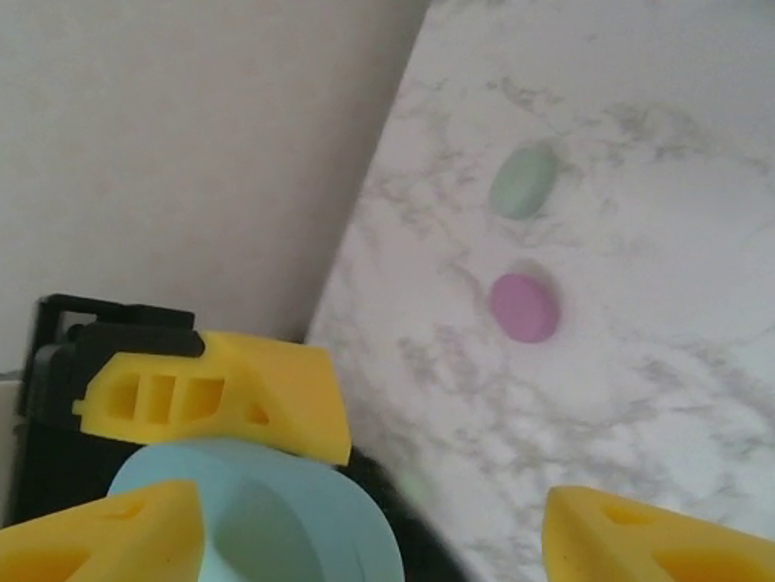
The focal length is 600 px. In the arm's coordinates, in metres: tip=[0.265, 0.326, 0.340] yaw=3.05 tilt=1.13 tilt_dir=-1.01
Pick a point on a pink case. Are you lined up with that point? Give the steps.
Pink case: pixel (527, 307)
Where the gripper would land if lowered vertically: (378, 501)
Gap right in the image ≈ -0.196 m (measured in the arm's xy plane; from this camera angle, the point appears right of the landing spot)
Gap up in the image ≈ 0.130 m
Image right, in the arm's axes = (cos(yaw), sin(yaw)) = (cos(3.05), sin(3.05)) = (-0.996, 0.091)
Image up, in the arm's axes = (-sin(yaw), cos(yaw)) = (-0.091, -0.996)
Move = gap right × image right + gap up × image up = -0.196 × (-0.996, 0.091) + 0.130 × (-0.091, -0.996) = (0.183, -0.147) m
Goal = tip + move = (0.265, 0.326) + (0.183, -0.147) = (0.448, 0.179) m
Distance to move = √(0.183² + (-0.147)²) = 0.235 m
Lined up (within 0.02 m)? 0.235 ≥ 0.02, so no
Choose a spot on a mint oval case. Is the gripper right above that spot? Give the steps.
Mint oval case: pixel (524, 181)
Where the gripper would land if lowered vertically: (378, 501)
Gap right in the image ≈ -0.185 m (measured in the arm's xy plane; from this camera angle, the point appears right of the landing spot)
Gap up in the image ≈ 0.231 m
Image right, in the arm's axes = (cos(yaw), sin(yaw)) = (cos(3.05), sin(3.05)) = (-0.996, 0.091)
Image up, in the arm's axes = (-sin(yaw), cos(yaw)) = (-0.091, -0.996)
Move = gap right × image right + gap up × image up = -0.185 × (-0.996, 0.091) + 0.231 × (-0.091, -0.996) = (0.163, -0.247) m
Goal = tip + move = (0.265, 0.326) + (0.163, -0.247) = (0.428, 0.079) m
Distance to move = √(0.163² + (-0.247)²) = 0.296 m
Lined up (within 0.02 m)? 0.296 ≥ 0.02, so no
